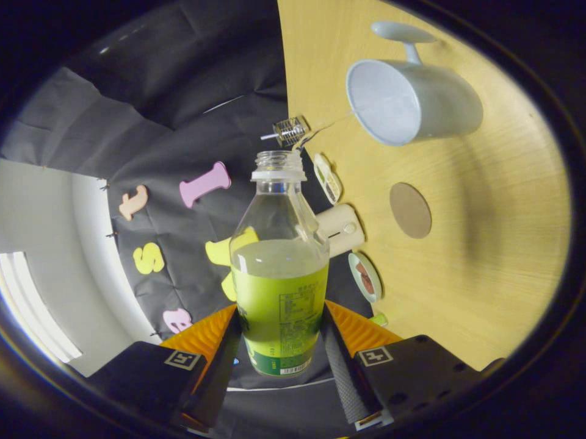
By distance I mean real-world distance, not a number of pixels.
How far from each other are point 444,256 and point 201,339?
34.5 cm

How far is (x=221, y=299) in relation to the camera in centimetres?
83.4

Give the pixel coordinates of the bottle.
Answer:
[280,274]

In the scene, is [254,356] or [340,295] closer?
[254,356]

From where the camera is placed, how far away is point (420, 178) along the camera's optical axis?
0.827 feet

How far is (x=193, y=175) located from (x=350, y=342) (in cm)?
99.1

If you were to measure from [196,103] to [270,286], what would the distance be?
1.074 metres

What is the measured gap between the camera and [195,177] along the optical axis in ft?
2.805

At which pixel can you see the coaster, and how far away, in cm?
(409, 210), 32.0 cm

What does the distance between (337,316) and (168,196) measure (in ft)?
3.389

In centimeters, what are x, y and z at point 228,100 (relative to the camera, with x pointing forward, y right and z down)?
(81.7, -33.0, -73.5)

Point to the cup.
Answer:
(411,100)

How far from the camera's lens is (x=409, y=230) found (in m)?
0.349

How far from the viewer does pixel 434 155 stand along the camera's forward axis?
0.641 feet

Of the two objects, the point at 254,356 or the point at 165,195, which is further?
the point at 165,195

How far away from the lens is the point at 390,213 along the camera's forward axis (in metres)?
0.403

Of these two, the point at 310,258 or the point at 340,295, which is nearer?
the point at 310,258

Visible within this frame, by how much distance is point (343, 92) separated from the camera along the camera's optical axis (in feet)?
1.025

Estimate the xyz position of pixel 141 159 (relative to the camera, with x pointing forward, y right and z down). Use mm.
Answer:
(874, -909, -431)

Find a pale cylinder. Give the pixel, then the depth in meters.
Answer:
(340,228), 0.529 meters

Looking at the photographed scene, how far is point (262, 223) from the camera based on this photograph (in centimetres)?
9.8

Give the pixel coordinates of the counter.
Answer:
(466, 256)
